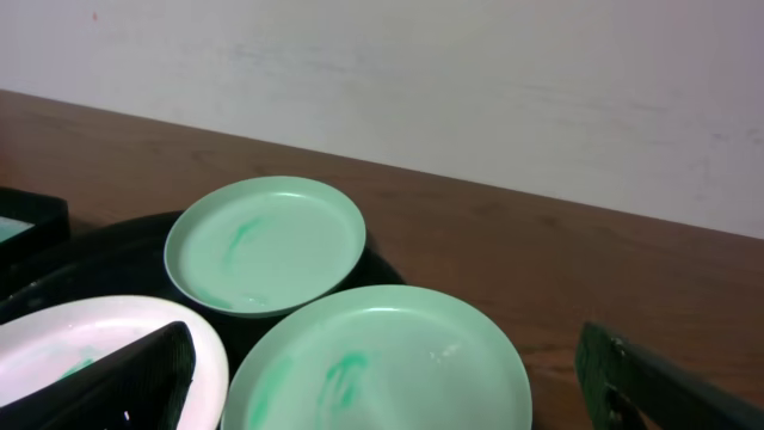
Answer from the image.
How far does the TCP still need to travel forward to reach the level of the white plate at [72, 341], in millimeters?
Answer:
Looking down the gripper's axis, the fingertips are behind the white plate at [72, 341] by 141 millimeters.
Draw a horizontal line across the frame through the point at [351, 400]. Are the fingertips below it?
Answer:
No.
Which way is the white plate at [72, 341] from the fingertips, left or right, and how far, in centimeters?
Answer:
Measured sideways from the fingers, the position of the white plate at [72, 341] is 22.3 centimeters to the left.
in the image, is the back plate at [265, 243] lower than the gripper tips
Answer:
No.
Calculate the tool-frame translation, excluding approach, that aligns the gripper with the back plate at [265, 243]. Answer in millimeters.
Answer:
The sideways and vertical offset from the gripper's axis to the back plate at [265, 243] is 114 millimeters to the left and 115 millimeters down.
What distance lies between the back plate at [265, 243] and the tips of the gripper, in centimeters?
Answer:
The Euclidean distance from the gripper fingertips to the back plate at [265, 243] is 31.1 centimeters.
